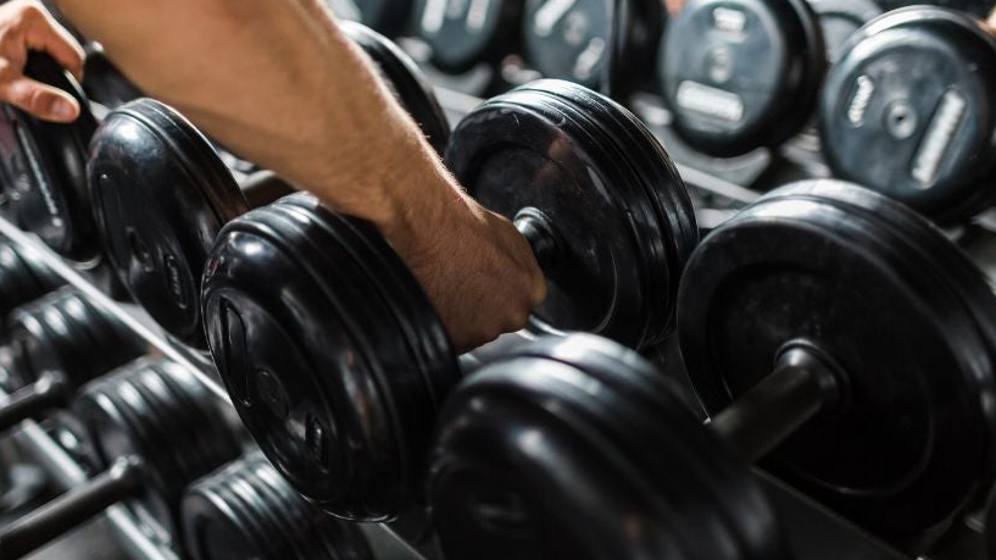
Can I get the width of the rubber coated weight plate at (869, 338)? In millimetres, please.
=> Around 178 millimeters, I'd say.
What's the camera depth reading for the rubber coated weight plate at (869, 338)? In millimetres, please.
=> Its depth is about 588 millimeters.
